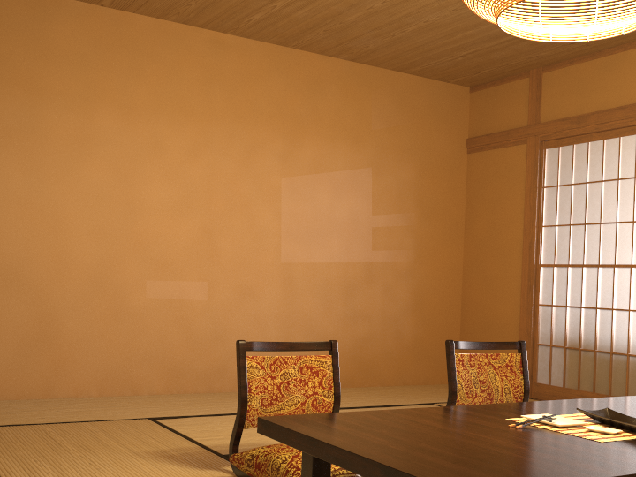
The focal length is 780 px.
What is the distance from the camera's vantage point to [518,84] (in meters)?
6.19

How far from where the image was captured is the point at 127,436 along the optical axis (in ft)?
12.5

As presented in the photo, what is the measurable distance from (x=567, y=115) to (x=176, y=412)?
11.4 ft

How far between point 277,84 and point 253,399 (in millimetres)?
3113

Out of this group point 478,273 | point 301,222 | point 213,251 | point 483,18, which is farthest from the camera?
point 478,273

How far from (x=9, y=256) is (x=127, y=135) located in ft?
3.53

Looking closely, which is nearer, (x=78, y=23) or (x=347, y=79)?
(x=78, y=23)

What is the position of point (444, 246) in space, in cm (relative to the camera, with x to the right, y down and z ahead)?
(105, 6, 649)

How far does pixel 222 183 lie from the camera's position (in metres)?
5.47

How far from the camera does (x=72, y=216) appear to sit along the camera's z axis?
16.2 ft

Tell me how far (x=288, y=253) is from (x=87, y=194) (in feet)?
4.91

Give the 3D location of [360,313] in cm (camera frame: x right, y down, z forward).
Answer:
(33, 58, 605)

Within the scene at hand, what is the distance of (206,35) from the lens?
5445mm

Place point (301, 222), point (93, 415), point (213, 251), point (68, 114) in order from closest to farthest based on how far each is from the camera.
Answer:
1. point (93, 415)
2. point (68, 114)
3. point (213, 251)
4. point (301, 222)

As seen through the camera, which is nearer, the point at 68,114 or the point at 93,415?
the point at 93,415

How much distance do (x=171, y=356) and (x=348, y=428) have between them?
3.10 meters

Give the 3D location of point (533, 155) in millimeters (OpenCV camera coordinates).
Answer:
(1637, -634, 5986)

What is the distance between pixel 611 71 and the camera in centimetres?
543

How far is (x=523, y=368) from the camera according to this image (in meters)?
3.93

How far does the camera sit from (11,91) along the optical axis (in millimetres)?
4781

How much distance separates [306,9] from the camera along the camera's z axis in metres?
4.96

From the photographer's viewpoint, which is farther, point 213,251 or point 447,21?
point 213,251

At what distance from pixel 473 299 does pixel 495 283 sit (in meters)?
0.28
